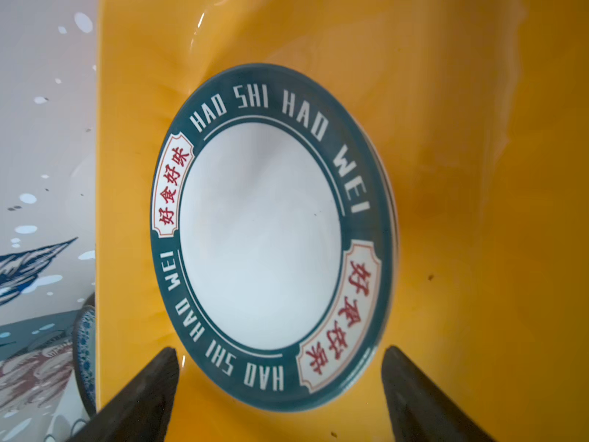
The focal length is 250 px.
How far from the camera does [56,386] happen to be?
44.9 cm

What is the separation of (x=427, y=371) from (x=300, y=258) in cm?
8.3

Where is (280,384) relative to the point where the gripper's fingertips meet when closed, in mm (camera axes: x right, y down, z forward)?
(-1, 35, 43)

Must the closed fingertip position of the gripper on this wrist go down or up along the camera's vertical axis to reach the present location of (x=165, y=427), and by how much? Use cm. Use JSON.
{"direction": "down", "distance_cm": 1.7}

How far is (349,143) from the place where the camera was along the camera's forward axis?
107mm

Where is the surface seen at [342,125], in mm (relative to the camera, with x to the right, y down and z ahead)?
(21, -38, 108)

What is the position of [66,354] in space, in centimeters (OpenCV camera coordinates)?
(-38.9, 21.2, 40.3)

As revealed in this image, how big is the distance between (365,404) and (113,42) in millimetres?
266

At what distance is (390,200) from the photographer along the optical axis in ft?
0.341

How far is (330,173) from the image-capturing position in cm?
11.6

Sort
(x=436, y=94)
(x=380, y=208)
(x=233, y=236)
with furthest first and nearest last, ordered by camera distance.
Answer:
(x=233, y=236) → (x=436, y=94) → (x=380, y=208)

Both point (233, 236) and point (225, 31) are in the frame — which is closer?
point (233, 236)

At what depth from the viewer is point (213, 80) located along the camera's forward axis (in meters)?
0.144

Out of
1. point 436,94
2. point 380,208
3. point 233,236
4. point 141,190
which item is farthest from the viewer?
point 141,190

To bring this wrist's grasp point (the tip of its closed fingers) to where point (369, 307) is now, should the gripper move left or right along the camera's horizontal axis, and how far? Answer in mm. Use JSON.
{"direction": "right", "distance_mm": 38}

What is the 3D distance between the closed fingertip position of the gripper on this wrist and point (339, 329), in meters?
0.036

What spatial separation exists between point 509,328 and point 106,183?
23.8 cm

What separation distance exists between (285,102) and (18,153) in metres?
0.233

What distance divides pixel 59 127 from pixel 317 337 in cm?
25.5

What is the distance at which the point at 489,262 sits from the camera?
117 mm

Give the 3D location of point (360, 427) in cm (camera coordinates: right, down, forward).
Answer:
(3.9, 11.5, 15.1)

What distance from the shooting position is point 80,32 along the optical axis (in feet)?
0.548

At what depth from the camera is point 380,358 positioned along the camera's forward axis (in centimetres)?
14.3

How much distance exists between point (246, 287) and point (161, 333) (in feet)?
0.318

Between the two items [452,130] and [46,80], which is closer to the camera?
[452,130]

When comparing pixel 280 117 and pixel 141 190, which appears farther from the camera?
pixel 141 190

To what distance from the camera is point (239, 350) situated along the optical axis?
0.157 metres
